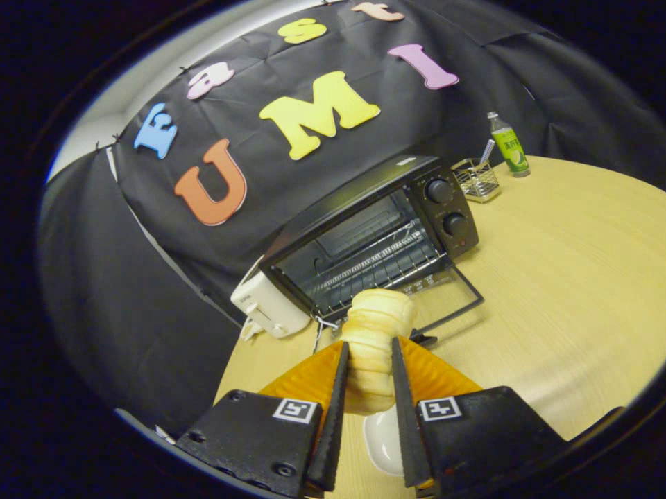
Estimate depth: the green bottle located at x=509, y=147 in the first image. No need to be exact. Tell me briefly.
Estimated at 369 millimeters.

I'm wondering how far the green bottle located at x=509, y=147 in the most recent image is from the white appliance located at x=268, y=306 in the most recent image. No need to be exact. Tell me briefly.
Approximately 717 millimeters.

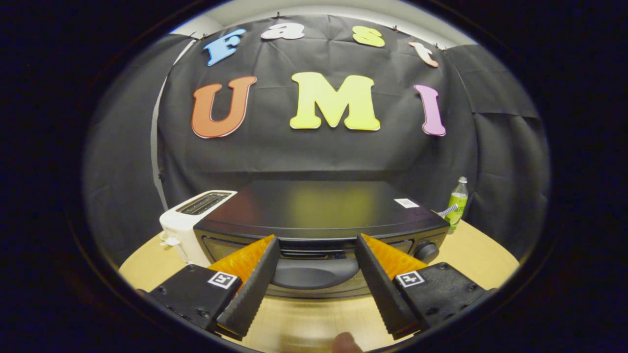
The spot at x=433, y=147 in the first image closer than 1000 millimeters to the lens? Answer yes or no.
Yes.

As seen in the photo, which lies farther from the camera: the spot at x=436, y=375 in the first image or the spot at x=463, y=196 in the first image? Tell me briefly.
The spot at x=463, y=196 in the first image is the more distant one.

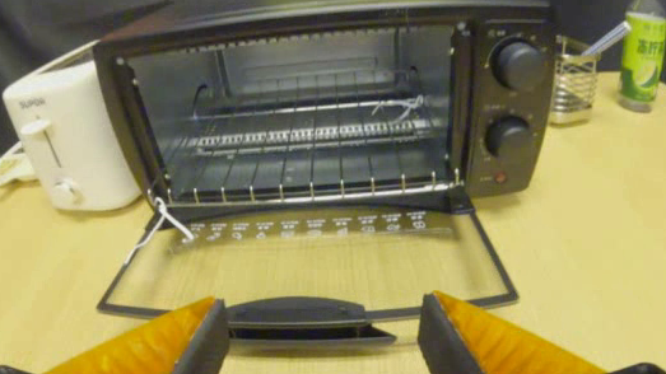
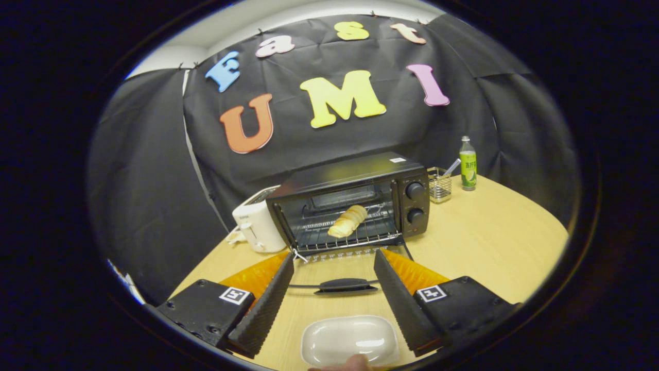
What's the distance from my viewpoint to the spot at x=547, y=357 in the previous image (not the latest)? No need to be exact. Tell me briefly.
Roughly 95 millimeters.

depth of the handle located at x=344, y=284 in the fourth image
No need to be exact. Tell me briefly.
It's 225 millimeters away.

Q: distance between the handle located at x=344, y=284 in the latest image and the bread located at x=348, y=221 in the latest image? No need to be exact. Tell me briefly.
roughly 167 millimeters

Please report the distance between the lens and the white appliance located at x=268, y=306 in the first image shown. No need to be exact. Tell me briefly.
432 millimeters.

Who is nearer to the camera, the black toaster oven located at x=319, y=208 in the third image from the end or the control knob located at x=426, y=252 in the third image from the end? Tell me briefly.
That's the control knob.

